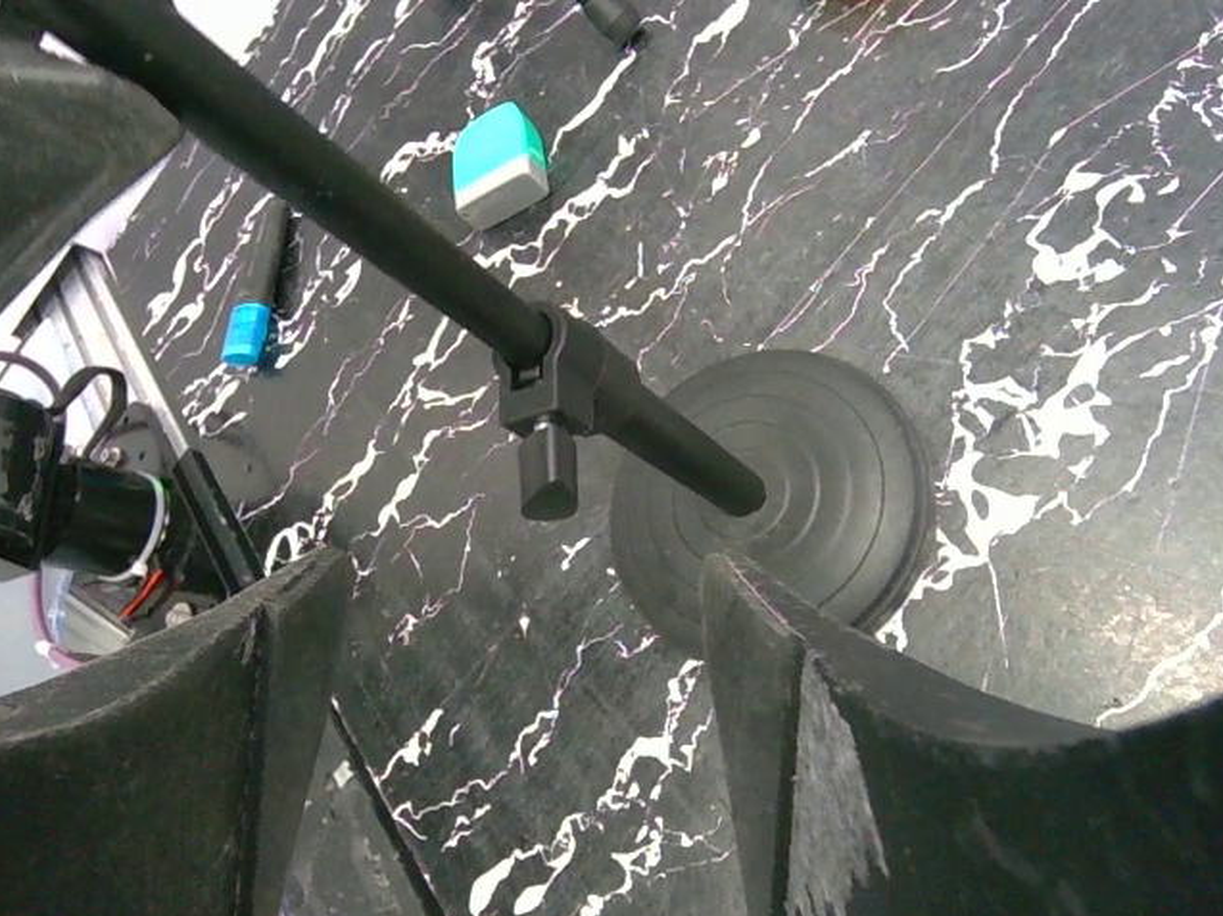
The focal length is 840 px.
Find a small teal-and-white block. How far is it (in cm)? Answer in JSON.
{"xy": [498, 162], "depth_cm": 38.8}
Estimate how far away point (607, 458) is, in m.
0.333
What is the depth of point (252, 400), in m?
0.479
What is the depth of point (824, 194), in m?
0.315
